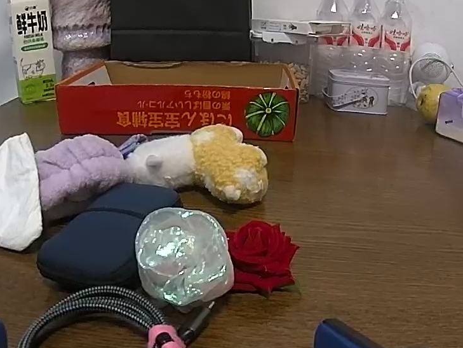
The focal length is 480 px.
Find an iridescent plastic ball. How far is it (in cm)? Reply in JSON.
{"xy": [183, 254], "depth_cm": 26.6}
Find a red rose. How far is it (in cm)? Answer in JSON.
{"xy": [261, 254], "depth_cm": 30.7}
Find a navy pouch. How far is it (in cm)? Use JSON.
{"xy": [101, 238], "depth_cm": 32.5}
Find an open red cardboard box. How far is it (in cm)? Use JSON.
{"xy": [177, 108], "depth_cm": 60.1}
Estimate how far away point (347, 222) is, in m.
0.396
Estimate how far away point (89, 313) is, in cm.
28.7
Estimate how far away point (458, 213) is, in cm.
40.5
